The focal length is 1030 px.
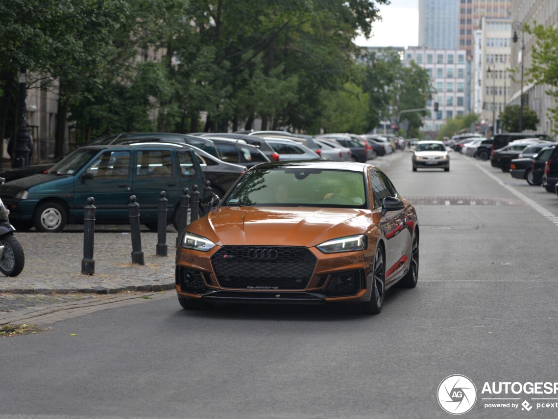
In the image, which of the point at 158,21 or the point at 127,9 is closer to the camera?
the point at 127,9

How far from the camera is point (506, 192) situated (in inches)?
1283

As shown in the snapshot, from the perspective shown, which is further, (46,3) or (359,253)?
(46,3)

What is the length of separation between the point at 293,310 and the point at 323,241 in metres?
1.00

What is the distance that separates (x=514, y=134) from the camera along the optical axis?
57.8 metres

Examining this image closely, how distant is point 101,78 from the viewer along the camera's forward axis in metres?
33.3

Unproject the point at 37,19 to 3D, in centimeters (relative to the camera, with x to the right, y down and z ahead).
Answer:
(-464, -364, 1983)

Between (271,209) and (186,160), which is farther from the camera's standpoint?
(186,160)

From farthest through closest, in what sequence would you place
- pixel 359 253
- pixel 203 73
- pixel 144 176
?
pixel 203 73, pixel 144 176, pixel 359 253

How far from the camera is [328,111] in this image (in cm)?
7307

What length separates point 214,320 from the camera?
8.92m

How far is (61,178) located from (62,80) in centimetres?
1477

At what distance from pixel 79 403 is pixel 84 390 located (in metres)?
0.31

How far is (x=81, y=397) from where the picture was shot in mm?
5966

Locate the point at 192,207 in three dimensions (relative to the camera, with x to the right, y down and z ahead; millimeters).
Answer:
(-1250, -32, 14973)

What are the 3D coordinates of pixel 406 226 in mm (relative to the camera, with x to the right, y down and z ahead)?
(1344, 178, 10863)

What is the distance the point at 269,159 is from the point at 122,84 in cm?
1211

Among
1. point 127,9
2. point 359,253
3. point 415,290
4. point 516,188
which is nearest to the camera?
point 359,253

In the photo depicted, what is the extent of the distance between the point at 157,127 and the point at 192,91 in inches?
87.9

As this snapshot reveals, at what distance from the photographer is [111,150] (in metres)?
17.5

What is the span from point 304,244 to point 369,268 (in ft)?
2.09

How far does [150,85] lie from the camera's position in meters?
35.7

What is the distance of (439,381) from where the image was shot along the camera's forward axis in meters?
6.41
